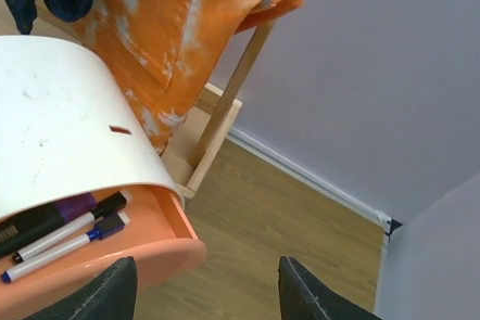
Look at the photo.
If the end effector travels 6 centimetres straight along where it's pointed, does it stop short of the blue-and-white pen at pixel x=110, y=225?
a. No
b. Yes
b
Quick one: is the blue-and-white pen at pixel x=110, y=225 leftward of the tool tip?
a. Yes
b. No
a
